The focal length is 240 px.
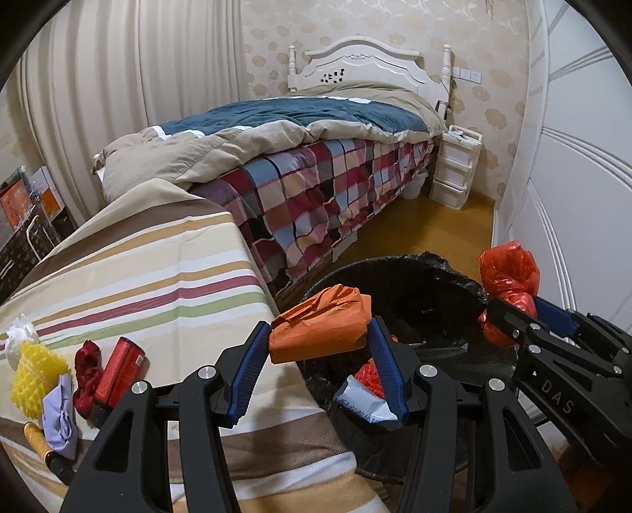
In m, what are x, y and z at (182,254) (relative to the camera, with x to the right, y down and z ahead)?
(-0.134, -0.011, 0.215)

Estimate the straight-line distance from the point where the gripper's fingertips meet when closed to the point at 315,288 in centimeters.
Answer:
14.8

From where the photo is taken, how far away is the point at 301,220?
23.86 inches

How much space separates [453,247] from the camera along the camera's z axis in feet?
3.994

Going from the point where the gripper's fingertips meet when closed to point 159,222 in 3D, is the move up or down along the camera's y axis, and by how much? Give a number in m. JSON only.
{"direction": "up", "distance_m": 0.088}

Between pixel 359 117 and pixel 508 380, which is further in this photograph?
pixel 359 117

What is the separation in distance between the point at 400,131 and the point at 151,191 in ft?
3.085

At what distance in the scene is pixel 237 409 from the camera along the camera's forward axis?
0.064 m

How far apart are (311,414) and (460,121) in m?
2.059

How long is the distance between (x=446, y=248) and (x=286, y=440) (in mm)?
1345

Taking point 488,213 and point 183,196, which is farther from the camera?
point 488,213

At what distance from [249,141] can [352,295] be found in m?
0.419

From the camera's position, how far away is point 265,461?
92mm

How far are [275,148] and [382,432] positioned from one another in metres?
0.530

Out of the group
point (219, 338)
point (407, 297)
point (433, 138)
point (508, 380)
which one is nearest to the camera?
point (219, 338)

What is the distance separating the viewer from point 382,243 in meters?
1.236

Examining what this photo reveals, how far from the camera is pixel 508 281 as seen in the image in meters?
0.128

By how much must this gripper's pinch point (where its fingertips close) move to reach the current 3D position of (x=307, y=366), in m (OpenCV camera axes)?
(-0.010, 0.069, 0.104)

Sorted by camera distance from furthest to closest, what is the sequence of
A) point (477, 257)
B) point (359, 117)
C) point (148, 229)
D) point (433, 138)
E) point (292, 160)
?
point (433, 138) → point (477, 257) → point (359, 117) → point (292, 160) → point (148, 229)

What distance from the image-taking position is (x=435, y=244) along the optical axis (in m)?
1.239

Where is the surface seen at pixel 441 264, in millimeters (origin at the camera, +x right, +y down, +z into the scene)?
(166, 0, 295)

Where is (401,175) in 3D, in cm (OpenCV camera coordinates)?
(40.7, -43.5, 106.8)

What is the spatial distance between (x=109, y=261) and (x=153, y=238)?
0.221 ft

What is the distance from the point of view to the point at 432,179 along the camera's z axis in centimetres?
152.2

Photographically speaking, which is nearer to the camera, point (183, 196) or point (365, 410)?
point (365, 410)

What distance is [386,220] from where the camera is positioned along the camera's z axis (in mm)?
1388

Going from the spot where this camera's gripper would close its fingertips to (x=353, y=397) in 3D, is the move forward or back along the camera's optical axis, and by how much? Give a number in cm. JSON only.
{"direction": "forward", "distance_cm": 10.2}
